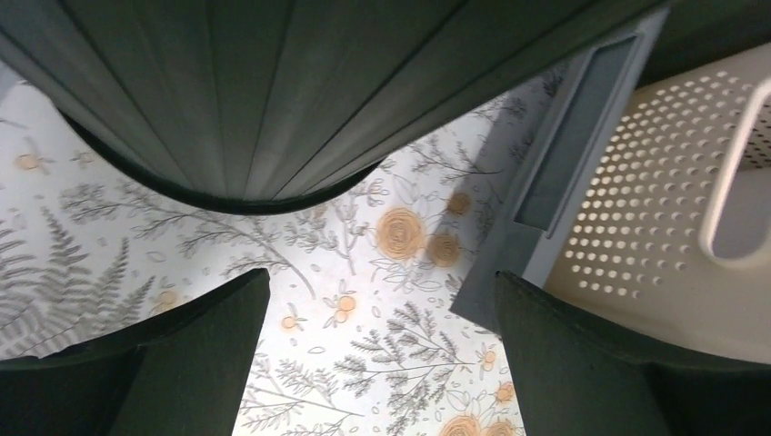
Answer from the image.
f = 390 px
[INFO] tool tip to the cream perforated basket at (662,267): 18.6 cm
